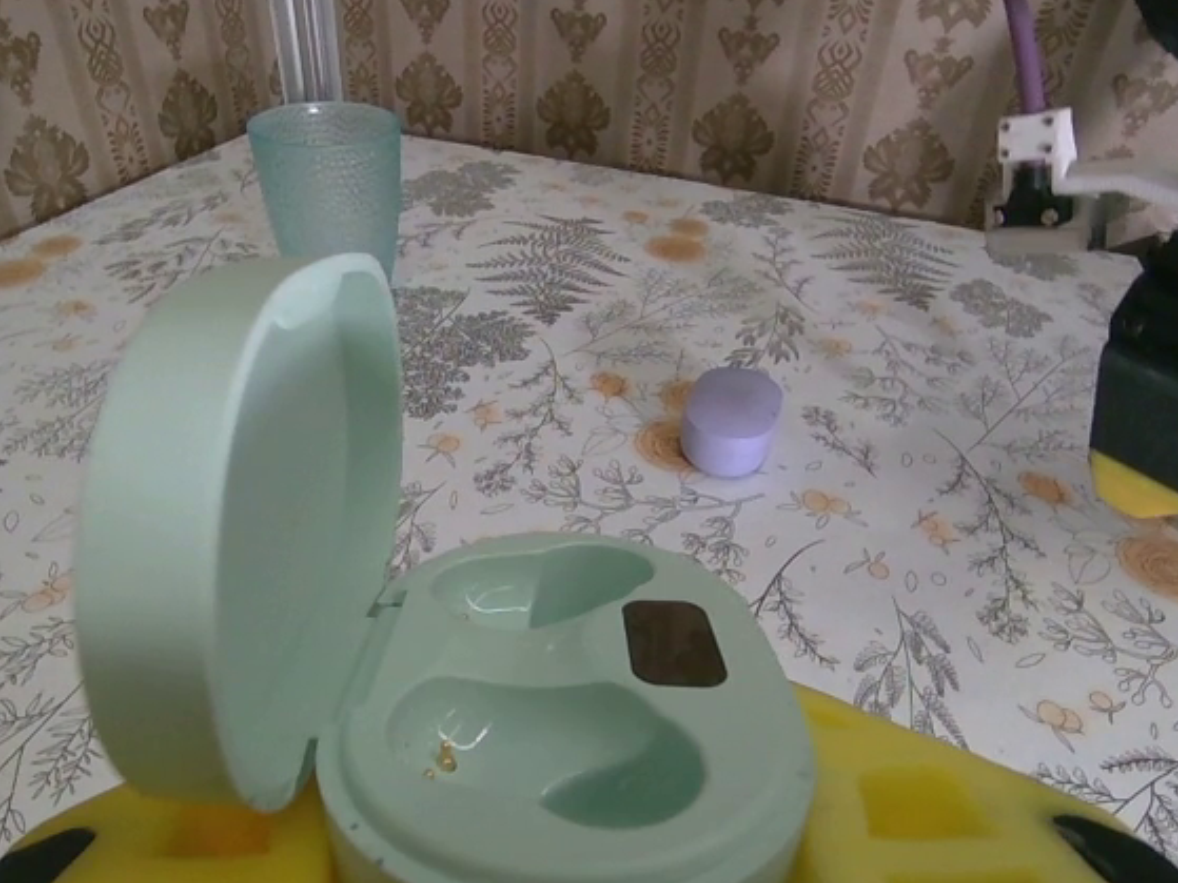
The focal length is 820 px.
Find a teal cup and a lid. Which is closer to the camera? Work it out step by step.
Teal cup: pixel (329, 157), depth ≈ 39.6 cm
Lid: pixel (203, 652), depth ≈ 4.5 cm
Comparison: 4.5 < 39.6
Answer: lid
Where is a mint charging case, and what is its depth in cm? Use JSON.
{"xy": [551, 736], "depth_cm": 6.9}
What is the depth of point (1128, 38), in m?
0.556
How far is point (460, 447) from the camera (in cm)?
36.8
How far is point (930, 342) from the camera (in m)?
0.465
